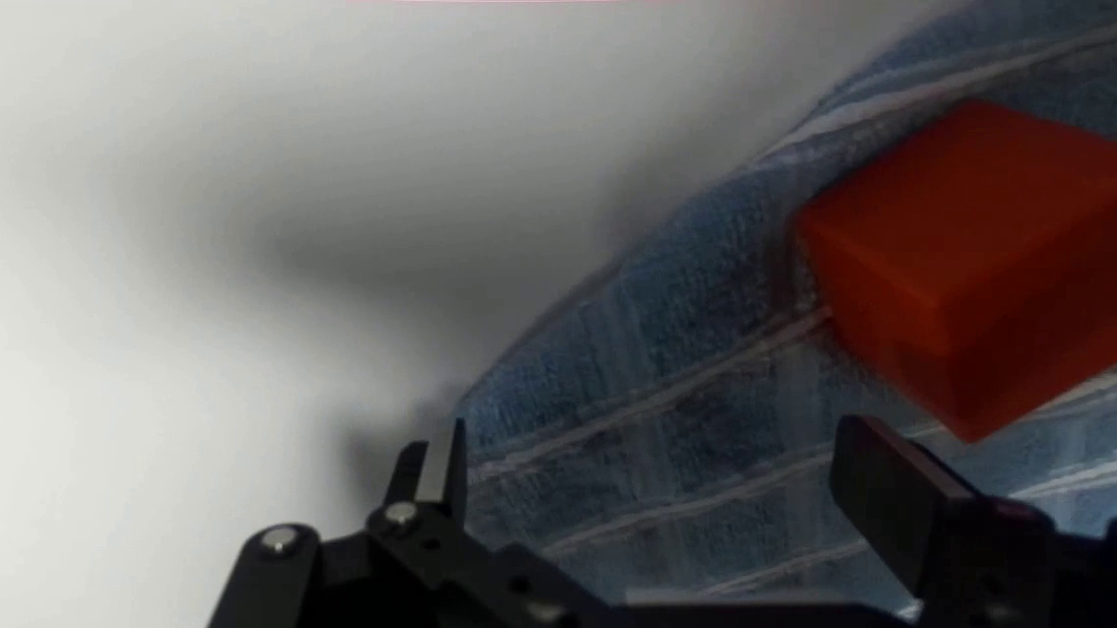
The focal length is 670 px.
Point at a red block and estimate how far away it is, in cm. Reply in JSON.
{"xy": [962, 266], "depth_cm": 13.4}
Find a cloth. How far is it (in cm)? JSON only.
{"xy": [667, 413], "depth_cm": 19.1}
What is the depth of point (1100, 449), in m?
0.247
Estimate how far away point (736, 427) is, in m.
0.204
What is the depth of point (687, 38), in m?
0.150
